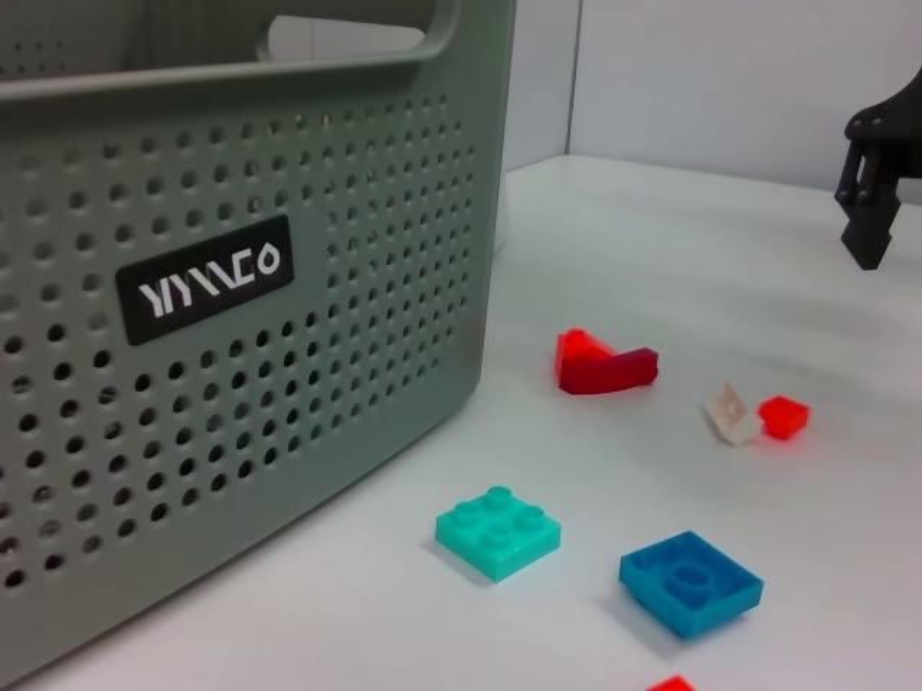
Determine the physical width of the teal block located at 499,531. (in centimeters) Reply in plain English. 3.2 centimeters
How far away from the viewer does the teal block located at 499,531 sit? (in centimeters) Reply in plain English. I'd say 29.6 centimeters.
